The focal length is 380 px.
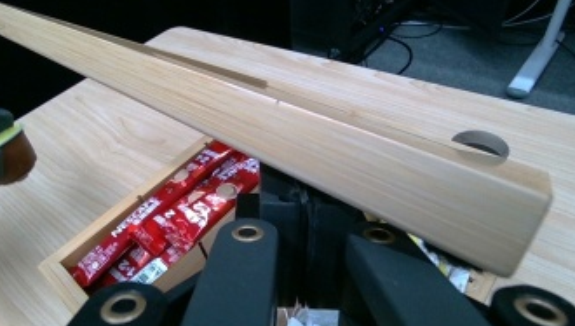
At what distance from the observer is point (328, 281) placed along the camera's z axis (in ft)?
0.275

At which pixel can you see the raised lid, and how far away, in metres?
(258, 124), 0.082 metres

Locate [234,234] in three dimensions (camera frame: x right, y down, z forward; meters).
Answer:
(-0.010, 0.014, 0.074)

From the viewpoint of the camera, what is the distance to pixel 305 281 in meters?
0.085

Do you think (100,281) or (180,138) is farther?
(180,138)

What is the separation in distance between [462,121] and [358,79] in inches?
5.36

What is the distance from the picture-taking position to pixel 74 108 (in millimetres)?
523

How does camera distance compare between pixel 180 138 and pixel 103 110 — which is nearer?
pixel 180 138

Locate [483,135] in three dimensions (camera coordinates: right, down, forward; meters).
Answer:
(0.186, -0.027, 0.374)

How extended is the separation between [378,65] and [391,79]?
4.083 feet

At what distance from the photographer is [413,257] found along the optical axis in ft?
0.231

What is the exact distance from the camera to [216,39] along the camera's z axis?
2.027ft

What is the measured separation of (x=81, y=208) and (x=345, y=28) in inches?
54.83

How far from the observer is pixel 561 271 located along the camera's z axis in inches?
10.90

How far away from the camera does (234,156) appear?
0.994 feet

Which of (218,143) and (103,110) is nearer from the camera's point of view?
(218,143)

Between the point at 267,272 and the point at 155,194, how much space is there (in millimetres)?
229

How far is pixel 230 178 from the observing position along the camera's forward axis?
275 millimetres
